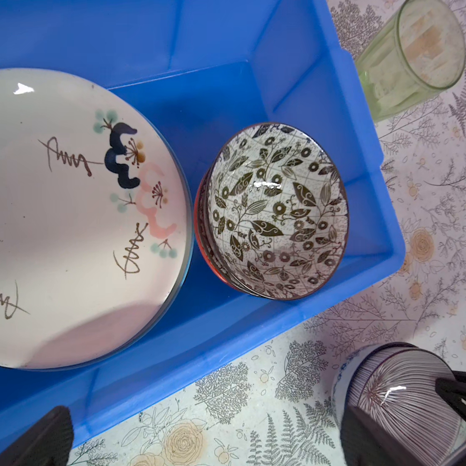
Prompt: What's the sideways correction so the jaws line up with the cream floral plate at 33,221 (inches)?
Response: left: 5.1

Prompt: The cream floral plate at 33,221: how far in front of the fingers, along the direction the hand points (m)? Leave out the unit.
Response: 0.142

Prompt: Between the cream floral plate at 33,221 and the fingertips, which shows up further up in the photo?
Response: the cream floral plate at 33,221

